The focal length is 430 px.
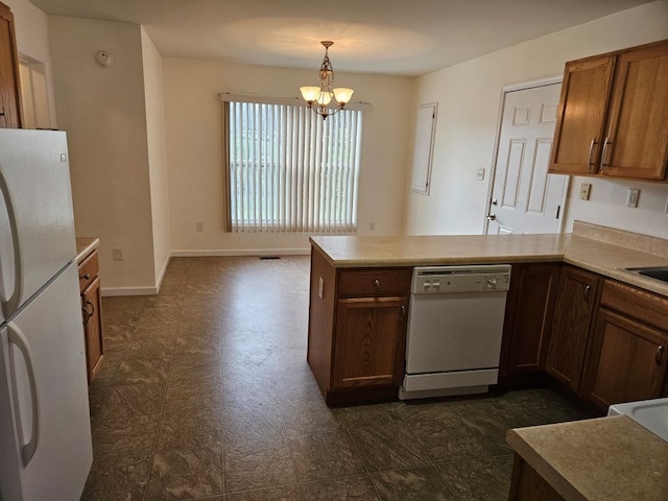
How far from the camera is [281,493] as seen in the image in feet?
6.21

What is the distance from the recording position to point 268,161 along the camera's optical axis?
574cm

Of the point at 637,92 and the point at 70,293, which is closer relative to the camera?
the point at 70,293

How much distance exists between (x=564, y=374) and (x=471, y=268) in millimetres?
916

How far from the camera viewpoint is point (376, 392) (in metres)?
2.62

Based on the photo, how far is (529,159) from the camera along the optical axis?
3.74m

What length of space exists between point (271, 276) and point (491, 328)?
3.03 metres

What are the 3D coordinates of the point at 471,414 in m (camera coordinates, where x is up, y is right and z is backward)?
(-0.97, 0.81, -2.54)

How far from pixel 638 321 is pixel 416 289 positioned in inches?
42.8

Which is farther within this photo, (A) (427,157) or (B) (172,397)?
(A) (427,157)

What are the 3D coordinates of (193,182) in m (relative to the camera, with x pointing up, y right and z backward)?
(0.89, -1.82, -5.60)

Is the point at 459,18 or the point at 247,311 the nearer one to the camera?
the point at 459,18

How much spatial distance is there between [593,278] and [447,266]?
0.82 m

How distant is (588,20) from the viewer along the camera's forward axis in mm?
3125

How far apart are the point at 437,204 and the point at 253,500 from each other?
4.25 m

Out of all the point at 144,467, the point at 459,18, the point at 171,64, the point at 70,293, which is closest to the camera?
the point at 70,293

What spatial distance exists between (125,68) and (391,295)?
10.5 feet

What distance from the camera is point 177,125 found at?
5402 mm

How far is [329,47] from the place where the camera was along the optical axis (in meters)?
4.30

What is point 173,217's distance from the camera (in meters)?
5.64

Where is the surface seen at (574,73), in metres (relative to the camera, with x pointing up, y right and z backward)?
(1.14, 1.55, -2.78)

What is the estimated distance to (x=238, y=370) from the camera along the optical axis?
2.95 meters

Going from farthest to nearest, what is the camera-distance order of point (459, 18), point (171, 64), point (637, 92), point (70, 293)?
point (171, 64)
point (459, 18)
point (637, 92)
point (70, 293)
